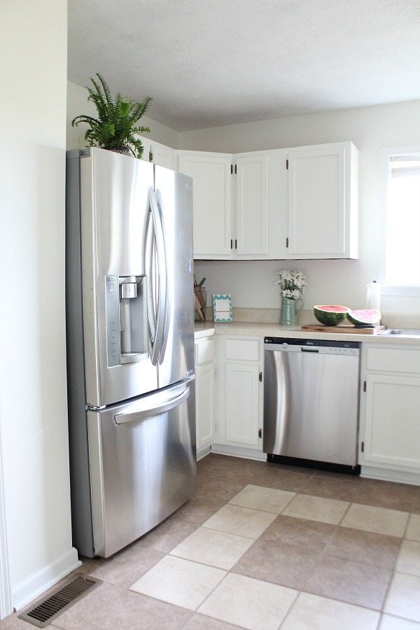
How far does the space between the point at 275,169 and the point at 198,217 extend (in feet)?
2.10

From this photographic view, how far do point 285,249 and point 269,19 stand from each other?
161 cm

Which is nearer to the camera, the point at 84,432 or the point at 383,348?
the point at 84,432

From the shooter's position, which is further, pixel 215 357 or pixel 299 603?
pixel 215 357

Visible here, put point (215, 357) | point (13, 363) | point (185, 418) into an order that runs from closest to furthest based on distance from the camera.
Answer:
point (13, 363), point (185, 418), point (215, 357)

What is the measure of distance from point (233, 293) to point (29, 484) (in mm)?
2575

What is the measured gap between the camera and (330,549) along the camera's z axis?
250cm

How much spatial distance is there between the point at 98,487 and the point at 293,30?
7.64 ft

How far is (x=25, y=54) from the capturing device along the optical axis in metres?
2.03

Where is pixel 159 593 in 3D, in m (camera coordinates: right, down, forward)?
(-0.20, 1.10, 2.14)

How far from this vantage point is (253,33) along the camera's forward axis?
2.68m

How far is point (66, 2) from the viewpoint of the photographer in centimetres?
223

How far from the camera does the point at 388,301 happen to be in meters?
3.83

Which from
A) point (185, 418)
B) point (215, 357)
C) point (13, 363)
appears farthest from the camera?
point (215, 357)

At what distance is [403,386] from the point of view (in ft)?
10.5

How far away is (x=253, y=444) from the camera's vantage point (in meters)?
3.66

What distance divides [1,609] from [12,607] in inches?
1.9

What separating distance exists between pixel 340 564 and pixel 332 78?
269cm

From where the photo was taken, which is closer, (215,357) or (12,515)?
(12,515)

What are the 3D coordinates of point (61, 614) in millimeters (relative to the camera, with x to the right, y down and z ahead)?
(-551, 1116, 2012)

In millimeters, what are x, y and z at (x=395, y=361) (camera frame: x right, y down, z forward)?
(1105, 277, 3215)

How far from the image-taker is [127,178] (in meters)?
2.34

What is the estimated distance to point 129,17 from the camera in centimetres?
250
